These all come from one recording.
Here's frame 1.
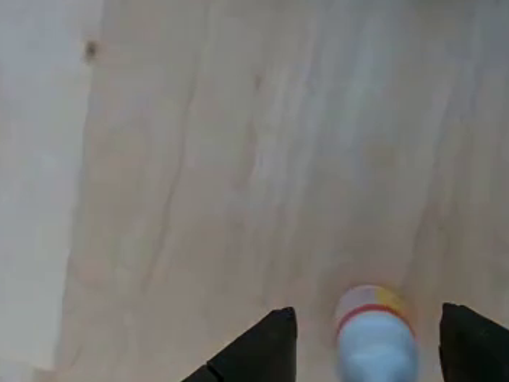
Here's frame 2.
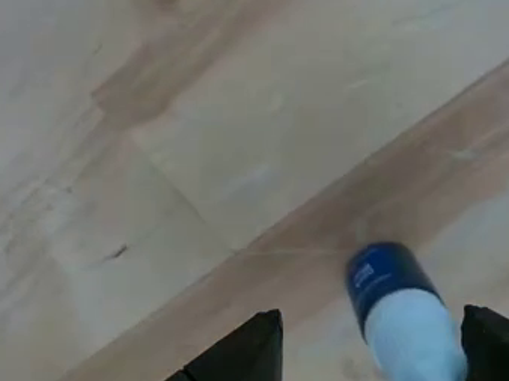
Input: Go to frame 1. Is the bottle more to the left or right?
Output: right
